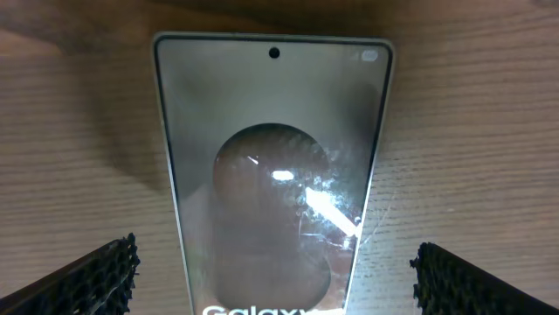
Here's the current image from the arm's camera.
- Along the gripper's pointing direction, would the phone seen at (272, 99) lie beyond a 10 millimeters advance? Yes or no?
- yes
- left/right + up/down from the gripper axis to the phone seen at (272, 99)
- left by 2 millimeters / up by 48 millimeters
